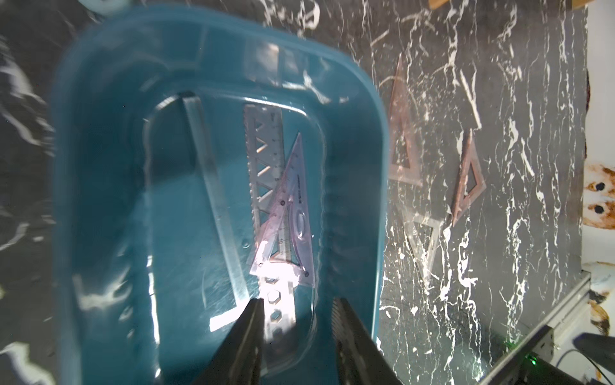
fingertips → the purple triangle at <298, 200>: 4.0 inches
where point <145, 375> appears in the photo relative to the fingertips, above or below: below
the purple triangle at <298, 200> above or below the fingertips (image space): above
